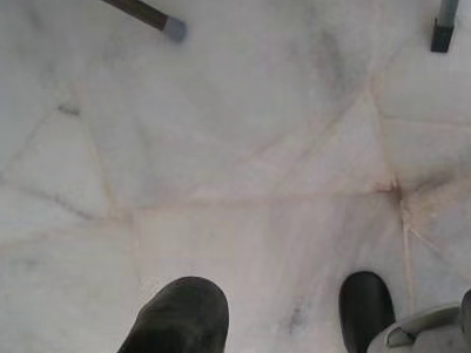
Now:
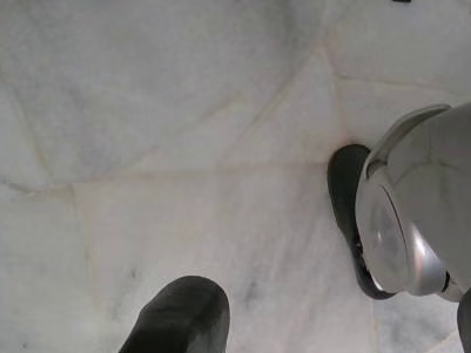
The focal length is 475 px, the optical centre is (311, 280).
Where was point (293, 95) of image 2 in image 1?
[340, 133]
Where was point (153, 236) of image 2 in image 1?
[203, 261]
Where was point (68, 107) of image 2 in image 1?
[136, 142]
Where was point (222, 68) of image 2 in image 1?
[277, 109]
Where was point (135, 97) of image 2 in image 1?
[197, 134]
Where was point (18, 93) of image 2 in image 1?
[93, 130]
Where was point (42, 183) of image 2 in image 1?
[105, 210]
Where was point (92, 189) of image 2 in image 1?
[150, 216]
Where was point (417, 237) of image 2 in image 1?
moved
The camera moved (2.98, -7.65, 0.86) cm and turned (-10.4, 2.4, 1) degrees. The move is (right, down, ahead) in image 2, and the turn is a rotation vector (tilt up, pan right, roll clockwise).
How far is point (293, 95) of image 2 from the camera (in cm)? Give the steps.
Match in image 1: (340, 133)
Lens distortion: small
Without the rotation = (340, 133) rotated by (10.4, -2.4, -1) degrees = (318, 32)
Shift in y = 32 - 95 = -63 px
Pixels from centre = 32 - 280 = -248 px
Depth = (focal length * move down - pixels from centre * move ahead) / shift = (475 * (-7.65) - (-248) * 0.86) / (-63) = (-3633.75 - (-213.28)) / (-63) = -3420.47 / (-63) = 54.3 cm
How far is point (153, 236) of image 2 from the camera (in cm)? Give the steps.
Match in image 1: (203, 261)
Lens distortion: small
Without the rotation = (203, 261) rotated by (10.4, -2.4, -1) degrees = (178, 175)
Shift in y = 175 - 236 = -61 px
Pixels from centre = 175 - 280 = -105 px
Depth = (focal length * move down - pixels from centre * move ahead) / shift = (475 * (-7.65) - (-105) * 0.86) / (-61) = (-3633.75 - (-90.3)) / (-61) = -3543.45 / (-61) = 58.1 cm
